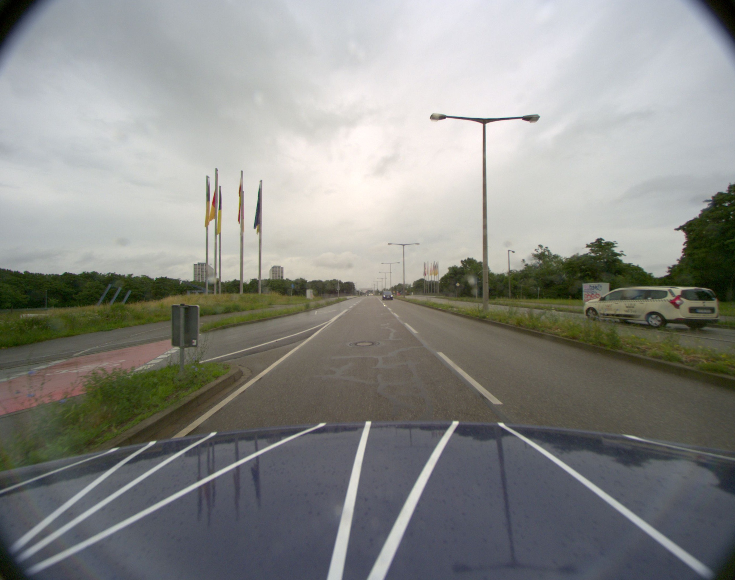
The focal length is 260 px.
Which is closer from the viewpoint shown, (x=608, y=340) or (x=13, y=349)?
(x=608, y=340)

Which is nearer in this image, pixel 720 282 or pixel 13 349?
pixel 13 349

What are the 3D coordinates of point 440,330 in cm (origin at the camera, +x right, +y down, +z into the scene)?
(303, 158, 1093)

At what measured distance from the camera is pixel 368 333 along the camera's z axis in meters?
10.3

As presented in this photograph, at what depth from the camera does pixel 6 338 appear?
996 cm

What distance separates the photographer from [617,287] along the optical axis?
4546cm

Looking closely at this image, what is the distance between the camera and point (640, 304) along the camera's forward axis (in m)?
10.8

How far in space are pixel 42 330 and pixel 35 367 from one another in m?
5.49

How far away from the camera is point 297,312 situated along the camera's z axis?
72.6 ft

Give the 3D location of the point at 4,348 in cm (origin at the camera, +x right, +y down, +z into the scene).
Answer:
(-1315, 201, 930)

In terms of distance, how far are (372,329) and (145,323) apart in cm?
1365

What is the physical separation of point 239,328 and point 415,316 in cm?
1079

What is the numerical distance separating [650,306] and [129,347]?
20630mm

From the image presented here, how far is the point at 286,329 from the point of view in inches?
496

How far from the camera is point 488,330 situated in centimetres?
1046

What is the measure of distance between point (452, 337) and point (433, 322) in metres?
4.34

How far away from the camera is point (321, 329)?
1216 cm

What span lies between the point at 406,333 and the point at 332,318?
24.4ft

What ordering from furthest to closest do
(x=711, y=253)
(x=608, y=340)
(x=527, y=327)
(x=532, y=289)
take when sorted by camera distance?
(x=532, y=289) > (x=711, y=253) > (x=527, y=327) > (x=608, y=340)

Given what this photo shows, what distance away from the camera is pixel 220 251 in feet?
143

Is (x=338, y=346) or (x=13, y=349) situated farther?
(x=13, y=349)

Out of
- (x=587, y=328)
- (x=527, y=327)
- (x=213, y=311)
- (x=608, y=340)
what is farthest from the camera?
(x=213, y=311)

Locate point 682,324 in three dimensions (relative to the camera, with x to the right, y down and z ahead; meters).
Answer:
(11.22, 1.14, 9.25)
